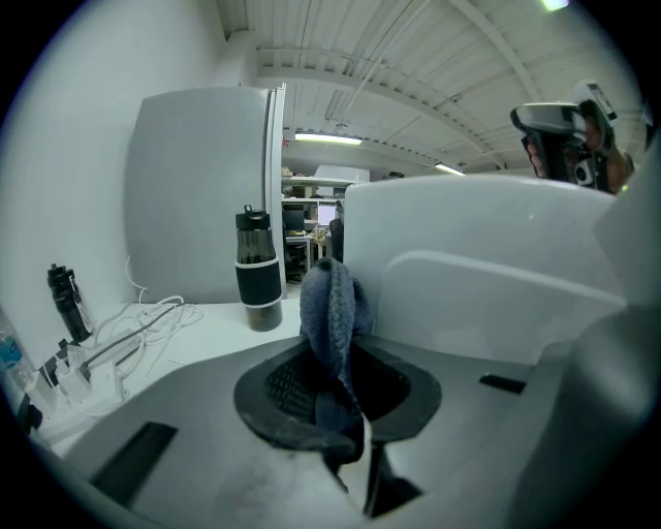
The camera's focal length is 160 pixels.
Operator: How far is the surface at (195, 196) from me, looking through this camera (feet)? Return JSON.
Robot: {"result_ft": 1.2}
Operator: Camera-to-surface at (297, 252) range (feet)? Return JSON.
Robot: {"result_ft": 7.8}
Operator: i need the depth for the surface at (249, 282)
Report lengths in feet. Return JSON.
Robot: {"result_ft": 0.9}
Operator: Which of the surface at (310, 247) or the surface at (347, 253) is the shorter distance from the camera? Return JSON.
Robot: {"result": "surface at (347, 253)"}
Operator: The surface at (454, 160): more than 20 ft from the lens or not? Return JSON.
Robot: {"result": false}
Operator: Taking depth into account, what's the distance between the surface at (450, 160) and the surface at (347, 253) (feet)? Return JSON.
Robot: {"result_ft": 17.5}
